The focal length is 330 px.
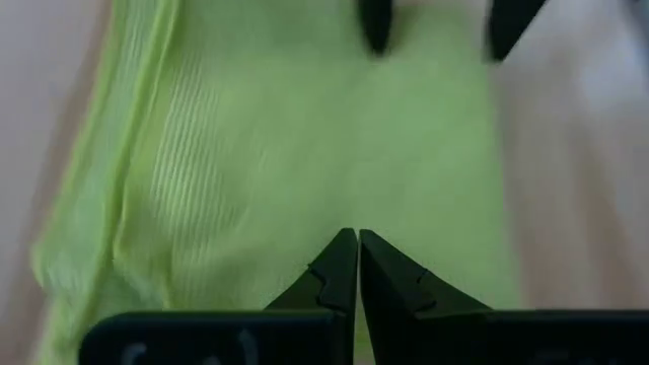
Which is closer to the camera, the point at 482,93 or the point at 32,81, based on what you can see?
the point at 32,81

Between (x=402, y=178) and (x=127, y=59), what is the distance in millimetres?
112

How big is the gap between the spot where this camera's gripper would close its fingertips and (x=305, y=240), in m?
0.02

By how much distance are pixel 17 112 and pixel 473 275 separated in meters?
0.17

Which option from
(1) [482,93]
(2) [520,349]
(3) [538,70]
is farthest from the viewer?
(3) [538,70]

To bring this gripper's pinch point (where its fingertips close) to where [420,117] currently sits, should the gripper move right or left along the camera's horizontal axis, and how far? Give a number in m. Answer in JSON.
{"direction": "right", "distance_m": 0.031}

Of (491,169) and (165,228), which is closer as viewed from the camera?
(165,228)

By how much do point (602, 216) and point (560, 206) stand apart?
29mm

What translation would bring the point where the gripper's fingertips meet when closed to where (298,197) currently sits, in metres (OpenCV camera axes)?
(-0.020, -0.015, 0.009)

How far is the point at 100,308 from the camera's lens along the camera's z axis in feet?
0.31

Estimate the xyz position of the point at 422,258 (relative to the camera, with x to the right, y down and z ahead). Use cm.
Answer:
(3.6, 2.8, 12.5)

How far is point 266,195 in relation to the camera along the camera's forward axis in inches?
4.55

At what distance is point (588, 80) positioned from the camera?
203 mm

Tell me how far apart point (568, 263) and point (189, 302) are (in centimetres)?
16.6

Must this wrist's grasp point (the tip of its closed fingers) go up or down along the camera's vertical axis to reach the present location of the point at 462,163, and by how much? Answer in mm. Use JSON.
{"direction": "up", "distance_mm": 29}

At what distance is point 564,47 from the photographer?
207mm

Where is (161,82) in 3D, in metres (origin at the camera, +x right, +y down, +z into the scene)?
(-0.060, -0.037, 0.118)

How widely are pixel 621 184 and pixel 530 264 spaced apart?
88 millimetres

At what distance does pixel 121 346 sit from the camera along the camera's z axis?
0.117ft

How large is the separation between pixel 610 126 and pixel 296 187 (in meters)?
0.20

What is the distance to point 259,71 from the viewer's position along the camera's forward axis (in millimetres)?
131

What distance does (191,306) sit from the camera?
0.322 feet

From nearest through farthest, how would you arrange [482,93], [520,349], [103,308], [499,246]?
[520,349]
[103,308]
[499,246]
[482,93]

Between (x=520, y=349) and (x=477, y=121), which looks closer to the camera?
(x=520, y=349)

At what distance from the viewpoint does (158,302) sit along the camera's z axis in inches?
3.77

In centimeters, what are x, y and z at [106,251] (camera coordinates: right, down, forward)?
(-6.5, 2.0, 9.6)

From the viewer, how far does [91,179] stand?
10.4cm
